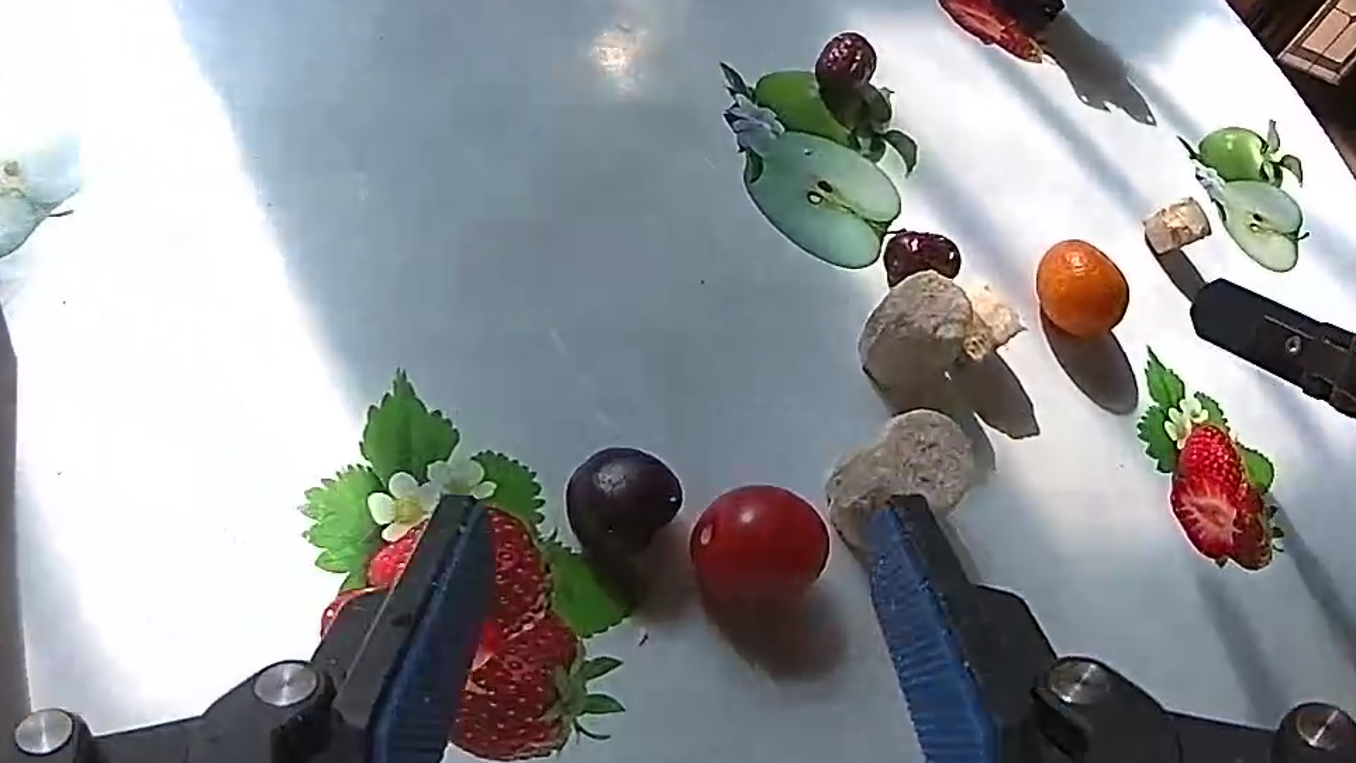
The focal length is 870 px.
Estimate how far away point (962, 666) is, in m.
0.08
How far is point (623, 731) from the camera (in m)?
0.18
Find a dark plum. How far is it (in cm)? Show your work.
Location: (625, 494)
Endpoints: (564, 496), (659, 537)
Span in pixels = √((659 − 564)² + (537 − 496)²) = 103 px
Real span ≈ 2.4 cm
Depth = focal length × real span / span in pixels = 870 × 2.4 / 103 = 20.3 cm
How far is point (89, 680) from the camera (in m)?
0.14
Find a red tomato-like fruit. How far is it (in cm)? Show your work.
Location: (759, 545)
Endpoints: (689, 548), (828, 539)
Span in pixels = √((828 − 689)² + (548 − 539)²) = 139 px
Real span ≈ 3.2 cm
Depth = focal length × real span / span in pixels = 870 × 3.2 / 139 = 20.0 cm
